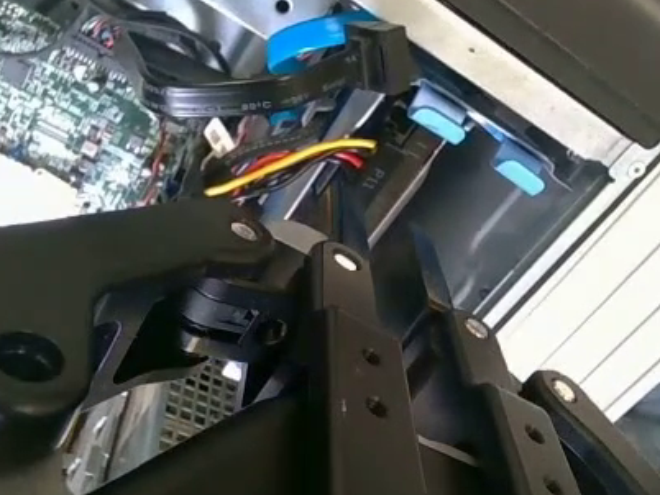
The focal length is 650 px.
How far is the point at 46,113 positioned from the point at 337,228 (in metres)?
0.234

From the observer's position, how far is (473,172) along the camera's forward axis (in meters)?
0.261

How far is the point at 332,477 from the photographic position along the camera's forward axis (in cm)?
6.8

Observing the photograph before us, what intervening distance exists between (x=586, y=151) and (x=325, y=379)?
0.125 meters

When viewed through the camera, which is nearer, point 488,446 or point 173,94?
point 488,446

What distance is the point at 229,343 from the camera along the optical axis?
0.107m

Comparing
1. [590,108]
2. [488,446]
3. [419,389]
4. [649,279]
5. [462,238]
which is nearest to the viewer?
[488,446]

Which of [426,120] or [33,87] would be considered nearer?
[426,120]

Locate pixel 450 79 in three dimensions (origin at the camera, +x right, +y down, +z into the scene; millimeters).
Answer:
(33, -46, 179)

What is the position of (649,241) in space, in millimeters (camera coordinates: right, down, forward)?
(207, -4, 412)

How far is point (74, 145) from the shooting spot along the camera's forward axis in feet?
1.061

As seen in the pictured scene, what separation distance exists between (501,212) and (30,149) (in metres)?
0.230

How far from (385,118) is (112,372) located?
11.6cm

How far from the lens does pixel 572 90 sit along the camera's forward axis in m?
0.165

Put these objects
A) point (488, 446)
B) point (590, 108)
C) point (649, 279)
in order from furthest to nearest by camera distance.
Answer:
point (649, 279) > point (590, 108) > point (488, 446)

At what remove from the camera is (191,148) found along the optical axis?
320mm

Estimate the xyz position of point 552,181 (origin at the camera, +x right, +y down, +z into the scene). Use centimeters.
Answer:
(7.0, -2.1, 20.3)

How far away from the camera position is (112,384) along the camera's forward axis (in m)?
0.094

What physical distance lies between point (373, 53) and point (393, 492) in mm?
97

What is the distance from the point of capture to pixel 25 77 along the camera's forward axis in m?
0.304

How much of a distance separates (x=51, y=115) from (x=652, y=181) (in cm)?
33.9

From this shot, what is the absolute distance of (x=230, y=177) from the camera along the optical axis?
182mm

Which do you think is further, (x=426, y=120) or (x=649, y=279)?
(x=649, y=279)
